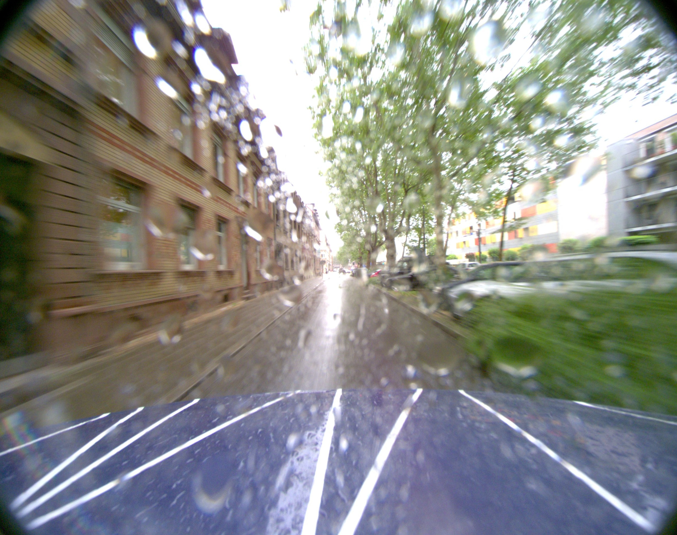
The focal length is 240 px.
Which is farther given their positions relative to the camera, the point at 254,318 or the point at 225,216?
the point at 225,216

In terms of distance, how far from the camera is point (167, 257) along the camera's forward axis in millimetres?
6240

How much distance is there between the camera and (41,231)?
11.6ft

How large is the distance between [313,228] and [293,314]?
33899 mm

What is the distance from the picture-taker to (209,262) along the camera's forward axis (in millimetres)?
8347

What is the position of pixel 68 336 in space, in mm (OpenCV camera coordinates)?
(-4314, 1047, 3776)

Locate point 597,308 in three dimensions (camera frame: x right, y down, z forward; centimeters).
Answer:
(335, 50, 309)

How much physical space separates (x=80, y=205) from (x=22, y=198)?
598 mm

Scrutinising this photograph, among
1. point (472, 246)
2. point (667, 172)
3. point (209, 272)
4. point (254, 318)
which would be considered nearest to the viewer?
point (254, 318)

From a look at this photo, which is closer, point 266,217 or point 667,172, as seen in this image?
point 266,217

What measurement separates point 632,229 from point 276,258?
101ft

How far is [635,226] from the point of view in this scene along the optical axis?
845 inches

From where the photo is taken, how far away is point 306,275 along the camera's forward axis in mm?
30766

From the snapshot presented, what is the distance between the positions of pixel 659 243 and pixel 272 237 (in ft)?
105

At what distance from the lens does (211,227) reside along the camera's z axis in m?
8.49

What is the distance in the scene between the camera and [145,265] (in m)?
5.53

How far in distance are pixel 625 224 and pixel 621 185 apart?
11.5 feet

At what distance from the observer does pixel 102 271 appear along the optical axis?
447cm

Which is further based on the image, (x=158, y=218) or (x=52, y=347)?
(x=158, y=218)

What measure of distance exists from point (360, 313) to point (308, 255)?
2626cm

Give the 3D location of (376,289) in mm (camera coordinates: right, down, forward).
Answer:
(2425, 1294, 15698)

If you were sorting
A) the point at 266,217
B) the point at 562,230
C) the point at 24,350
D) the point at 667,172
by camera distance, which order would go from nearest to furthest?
1. the point at 24,350
2. the point at 266,217
3. the point at 667,172
4. the point at 562,230

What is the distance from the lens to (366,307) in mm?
9667
